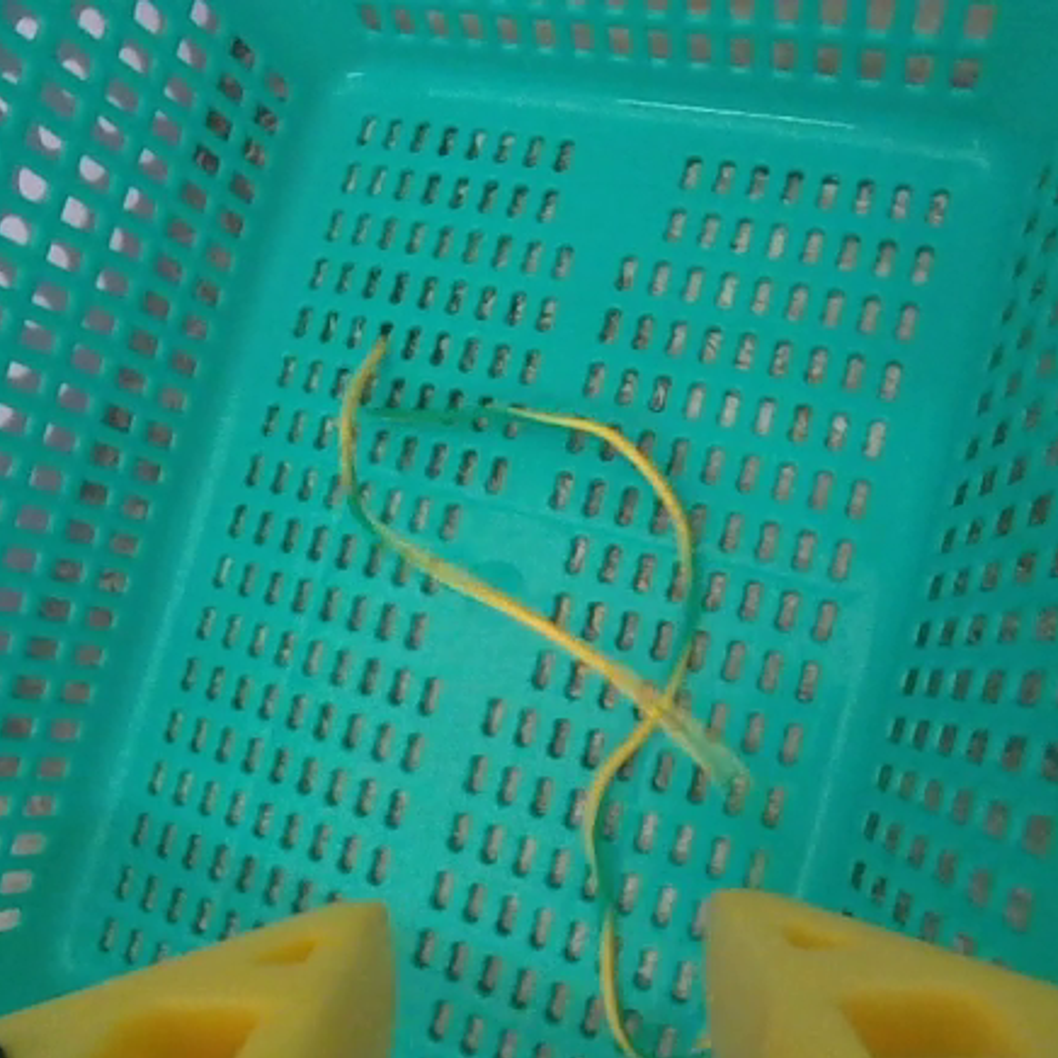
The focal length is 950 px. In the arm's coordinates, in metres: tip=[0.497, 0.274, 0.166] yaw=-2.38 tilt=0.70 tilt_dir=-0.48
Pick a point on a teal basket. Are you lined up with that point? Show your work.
Teal basket: pixel (933, 280)
Spot straight below the gripper: (704, 848)
Offset right in the picture ≈ 0.064 m
Offset up in the picture ≈ 0.132 m
Picture right, in the arm's axes = (cos(yaw), sin(yaw)) = (cos(-2.38), sin(-2.38)) = (-0.724, -0.690)
Picture up, in the arm's axes = (-sin(yaw), cos(yaw)) = (0.690, -0.724)
Move = offset right · picture right + offset up · picture up = 0.064 · (-0.724, -0.690) + 0.132 · (0.690, -0.724) = (0.045, -0.140) m
New position = tip + move = (0.497, 0.274) + (0.045, -0.140) = (0.542, 0.134) m
Distance to move = √(0.045² + (-0.140)²) = 0.147 m
Lined up (within 0.02 m)? 0.147 ≥ 0.02, so no
